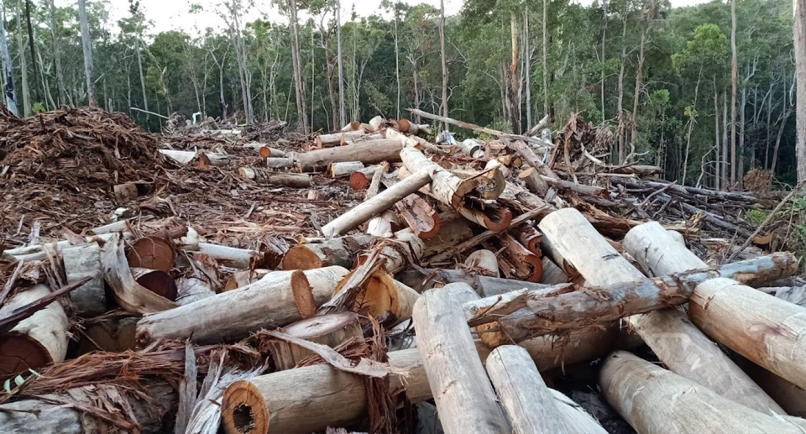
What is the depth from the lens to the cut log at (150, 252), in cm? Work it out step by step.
Edge pixels: (126, 253), (175, 253)
True size parallel to the image plane ~ 33.5 cm
Size in pixels = 175 - 126 = 49 px
Focal length ~ 520 px
Distance from the camera = focal length * true size / size in pixels = 520 * 33.5 / 49 = 355.5 cm
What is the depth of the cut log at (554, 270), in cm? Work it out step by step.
Edge pixels: (541, 278), (570, 278)
True size parallel to the image plane ~ 27.6 cm
Size in pixels = 570 - 541 = 29 px
Distance from the camera = focal length * true size / size in pixels = 520 * 27.6 / 29 = 494.9 cm
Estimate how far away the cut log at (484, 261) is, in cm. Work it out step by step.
Edge pixels: (464, 264), (498, 264)
True size parallel to the image plane ~ 32.8 cm
Size in pixels = 498 - 464 = 34 px
Distance from the camera = focal length * true size / size in pixels = 520 * 32.8 / 34 = 501.6 cm
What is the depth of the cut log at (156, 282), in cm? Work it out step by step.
Edge pixels: (130, 268), (177, 291)
True size parallel to the image plane ~ 32.5 cm
Size in pixels = sqrt((177 - 130)**2 + (291 - 268)**2) = 52 px
Distance from the camera = focal length * true size / size in pixels = 520 * 32.5 / 52 = 325.0 cm
